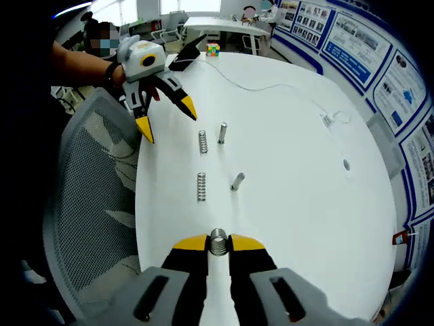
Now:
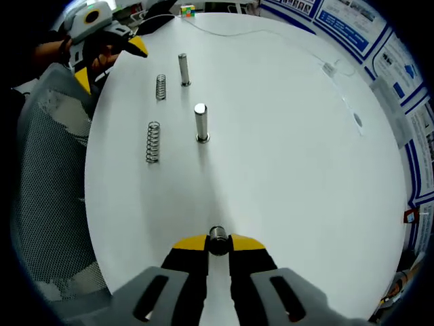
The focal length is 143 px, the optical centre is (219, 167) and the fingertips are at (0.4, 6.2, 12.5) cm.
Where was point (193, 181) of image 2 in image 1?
[228, 218]
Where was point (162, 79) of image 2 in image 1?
[203, 134]
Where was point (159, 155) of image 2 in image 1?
[205, 197]
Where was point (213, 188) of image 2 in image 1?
[241, 224]
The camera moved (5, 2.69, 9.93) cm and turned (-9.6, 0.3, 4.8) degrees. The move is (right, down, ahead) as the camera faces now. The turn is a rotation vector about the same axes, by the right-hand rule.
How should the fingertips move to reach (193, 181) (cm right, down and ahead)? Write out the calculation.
In image 1: (228, 218)
Lens distortion: small
Without the rotation = (228, 218) rotated by (9.6, -0.3, -4.8) degrees = (230, 191)
Parallax in x = 230 - 193 = 37 px
Pixels from centre = 230 - 219 = 11 px
Depth = (focal length * move right - pixels from centre * move ahead) / parallax = (143 * 5 - 11 * 9.93) / 37 = (715 - 109.23) / 37 = 605.77 / 37 = 16.4 cm
Right of the camera = (x - centre x) * depth / focal length = (193 - 219) * 16.4 / 143 = -3.0 cm
Down from the camera = (y - centre y) * depth / focal length = (181 - 167) * 16.4 / 143 = 1.6 cm
Offset = (right, down, depth) - fingertips = (-3.0, 1.6, 16.4) - (0.4, 6.2, 12.5) = (-3.4, -4.6, 3.9) cm
If I closed now, would that point be between the fingertips? no
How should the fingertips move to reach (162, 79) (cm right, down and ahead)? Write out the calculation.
In image 1: (203, 134)
Lens distortion: too large to triangulate
Depth: about 19.1 cm
Right of the camera: about -9.5 cm
Down from the camera: about -14.5 cm
Offset = (right, down, depth) - fingertips = (-9.5, -14.5, 19.1) - (0.4, 6.2, 12.5) = (-9.9, -20.7, 6.6) cm
If I closed now, would that point be between the fingertips? no
